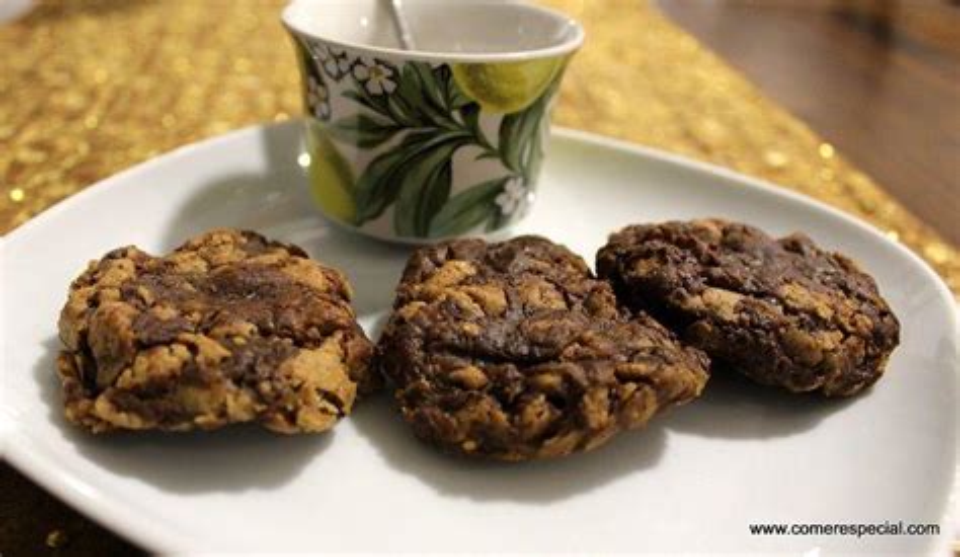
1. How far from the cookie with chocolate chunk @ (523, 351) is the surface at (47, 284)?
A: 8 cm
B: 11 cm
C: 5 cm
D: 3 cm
B
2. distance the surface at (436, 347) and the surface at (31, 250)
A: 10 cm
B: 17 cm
A
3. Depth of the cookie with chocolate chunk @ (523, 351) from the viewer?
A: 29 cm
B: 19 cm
A
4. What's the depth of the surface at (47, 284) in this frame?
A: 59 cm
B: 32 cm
B
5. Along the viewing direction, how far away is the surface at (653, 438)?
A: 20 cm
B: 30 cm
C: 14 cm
B
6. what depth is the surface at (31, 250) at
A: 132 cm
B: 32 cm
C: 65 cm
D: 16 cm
B
